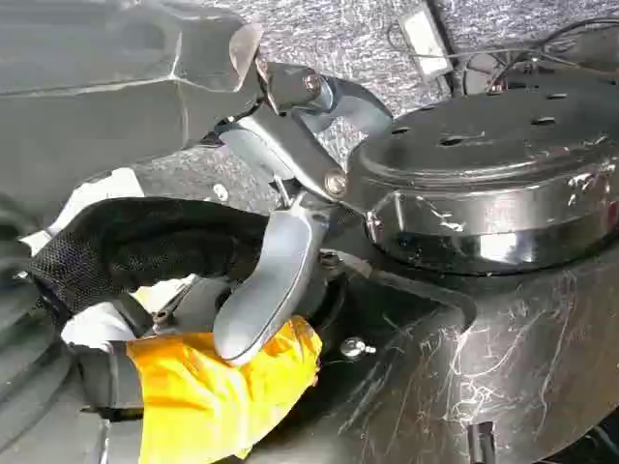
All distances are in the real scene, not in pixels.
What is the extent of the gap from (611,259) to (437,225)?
63 millimetres

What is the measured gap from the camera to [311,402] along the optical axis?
122 millimetres

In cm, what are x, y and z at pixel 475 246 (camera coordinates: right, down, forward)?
(5.8, 0.5, 14.2)

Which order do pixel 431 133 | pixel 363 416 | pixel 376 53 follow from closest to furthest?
1. pixel 363 416
2. pixel 431 133
3. pixel 376 53

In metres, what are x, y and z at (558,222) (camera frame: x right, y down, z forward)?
(0.080, -0.003, 0.130)

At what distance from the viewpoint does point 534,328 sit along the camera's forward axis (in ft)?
0.45

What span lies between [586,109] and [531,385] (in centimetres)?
10.4

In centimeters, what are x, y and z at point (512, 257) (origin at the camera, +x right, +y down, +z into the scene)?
(7.0, 0.9, 14.0)

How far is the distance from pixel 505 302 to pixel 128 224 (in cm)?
12.5

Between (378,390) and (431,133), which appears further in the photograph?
(431,133)

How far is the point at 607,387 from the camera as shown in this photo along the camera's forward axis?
0.17 meters

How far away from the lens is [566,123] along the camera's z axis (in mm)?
141

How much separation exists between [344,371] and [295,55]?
30.27 inches

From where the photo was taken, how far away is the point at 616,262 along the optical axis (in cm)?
14.2

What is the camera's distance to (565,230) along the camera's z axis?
0.441 feet

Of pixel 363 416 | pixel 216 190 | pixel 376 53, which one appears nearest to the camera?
pixel 363 416

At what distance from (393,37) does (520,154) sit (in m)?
0.62

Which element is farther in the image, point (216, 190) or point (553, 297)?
point (216, 190)

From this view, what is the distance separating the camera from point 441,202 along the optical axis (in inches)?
5.36

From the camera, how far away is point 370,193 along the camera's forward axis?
0.15 m

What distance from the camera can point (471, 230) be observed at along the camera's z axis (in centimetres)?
13.6

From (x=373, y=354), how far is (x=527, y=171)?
0.07 metres
